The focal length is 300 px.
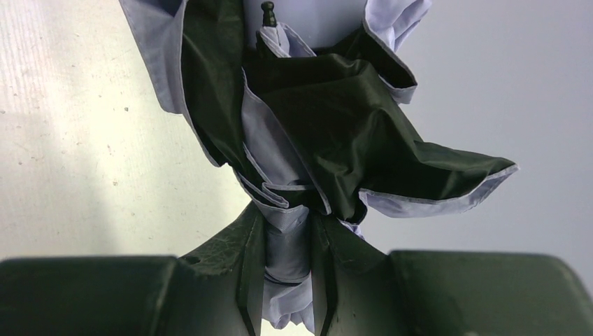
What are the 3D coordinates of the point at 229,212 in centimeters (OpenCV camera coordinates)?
(-10.4, 7.1, 48.2)

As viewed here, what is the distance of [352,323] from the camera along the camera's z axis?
2.36 inches

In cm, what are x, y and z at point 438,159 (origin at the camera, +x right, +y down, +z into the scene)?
(4.2, -0.2, 8.9)

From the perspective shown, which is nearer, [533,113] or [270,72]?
[270,72]

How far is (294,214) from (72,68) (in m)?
0.360

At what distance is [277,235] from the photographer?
0.114 m

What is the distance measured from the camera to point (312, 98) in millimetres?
85

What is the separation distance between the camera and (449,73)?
56.9 cm

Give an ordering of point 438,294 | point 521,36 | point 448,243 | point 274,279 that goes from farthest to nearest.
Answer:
point 448,243
point 521,36
point 274,279
point 438,294

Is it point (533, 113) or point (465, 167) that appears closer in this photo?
point (465, 167)

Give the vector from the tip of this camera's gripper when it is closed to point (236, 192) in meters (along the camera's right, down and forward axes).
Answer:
(-0.092, 0.023, 0.347)

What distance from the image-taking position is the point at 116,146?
365mm

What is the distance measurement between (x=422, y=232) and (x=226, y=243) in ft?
2.074

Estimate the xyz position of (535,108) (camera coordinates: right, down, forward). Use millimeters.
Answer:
(400, -99, 497)

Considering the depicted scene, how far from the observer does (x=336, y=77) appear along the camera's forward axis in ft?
0.273

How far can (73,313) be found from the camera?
0.030 meters

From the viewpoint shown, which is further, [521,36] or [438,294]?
[521,36]

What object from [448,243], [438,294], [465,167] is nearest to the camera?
[438,294]

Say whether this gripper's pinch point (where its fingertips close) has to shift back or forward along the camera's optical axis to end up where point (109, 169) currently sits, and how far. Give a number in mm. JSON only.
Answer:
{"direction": "forward", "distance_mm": 208}

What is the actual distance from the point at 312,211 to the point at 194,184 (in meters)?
0.358

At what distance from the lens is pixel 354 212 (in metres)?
0.108

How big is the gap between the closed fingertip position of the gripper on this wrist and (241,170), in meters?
0.051

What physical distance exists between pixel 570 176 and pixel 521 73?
0.606 feet

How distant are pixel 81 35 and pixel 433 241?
0.675 m

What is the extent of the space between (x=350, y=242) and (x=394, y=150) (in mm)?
30

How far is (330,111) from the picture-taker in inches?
3.36

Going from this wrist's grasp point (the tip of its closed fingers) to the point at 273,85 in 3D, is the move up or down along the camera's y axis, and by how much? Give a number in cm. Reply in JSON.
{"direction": "up", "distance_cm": 4.2}
